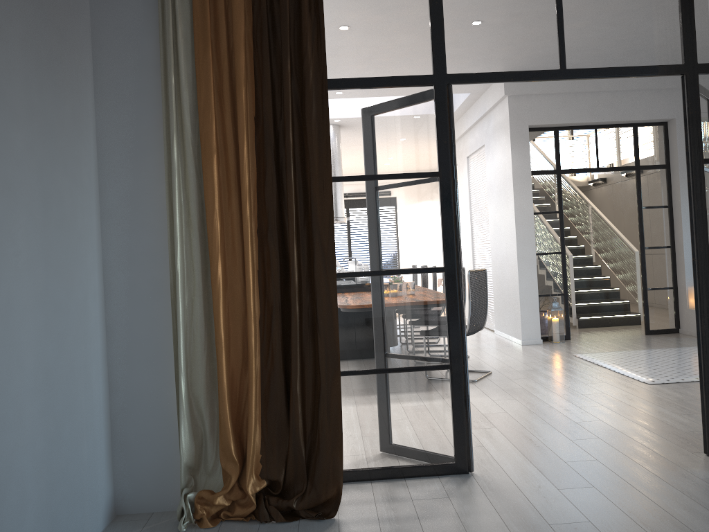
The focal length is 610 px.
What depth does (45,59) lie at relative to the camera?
249cm

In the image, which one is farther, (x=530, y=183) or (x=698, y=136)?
(x=530, y=183)

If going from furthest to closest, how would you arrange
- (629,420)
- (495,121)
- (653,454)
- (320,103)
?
(495,121) → (629,420) → (653,454) → (320,103)

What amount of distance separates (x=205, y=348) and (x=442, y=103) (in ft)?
5.80

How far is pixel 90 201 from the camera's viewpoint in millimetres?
2893

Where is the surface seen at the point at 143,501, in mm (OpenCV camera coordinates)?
(-1030, 1231, 3000)

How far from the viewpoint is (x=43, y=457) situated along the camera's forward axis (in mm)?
2295

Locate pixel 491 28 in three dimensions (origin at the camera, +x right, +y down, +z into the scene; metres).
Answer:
(0.74, -1.20, 3.34)

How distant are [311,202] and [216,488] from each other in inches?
56.8

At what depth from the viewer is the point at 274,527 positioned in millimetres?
2755

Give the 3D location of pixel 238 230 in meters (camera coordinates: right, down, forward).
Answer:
(-0.56, -0.09, 2.95)

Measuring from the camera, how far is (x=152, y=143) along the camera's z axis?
9.93 feet

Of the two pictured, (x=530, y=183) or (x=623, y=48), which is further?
(x=530, y=183)

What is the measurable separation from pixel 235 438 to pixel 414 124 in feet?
6.04

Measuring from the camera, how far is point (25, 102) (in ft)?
7.56

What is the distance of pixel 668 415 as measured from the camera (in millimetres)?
4180

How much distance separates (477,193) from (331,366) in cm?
705

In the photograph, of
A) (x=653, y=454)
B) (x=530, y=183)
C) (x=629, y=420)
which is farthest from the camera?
(x=530, y=183)

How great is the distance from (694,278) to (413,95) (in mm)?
1841

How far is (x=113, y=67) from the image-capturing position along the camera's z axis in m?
3.02

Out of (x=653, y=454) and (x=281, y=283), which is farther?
(x=653, y=454)

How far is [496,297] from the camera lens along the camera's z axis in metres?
8.60

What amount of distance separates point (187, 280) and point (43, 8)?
1304 millimetres
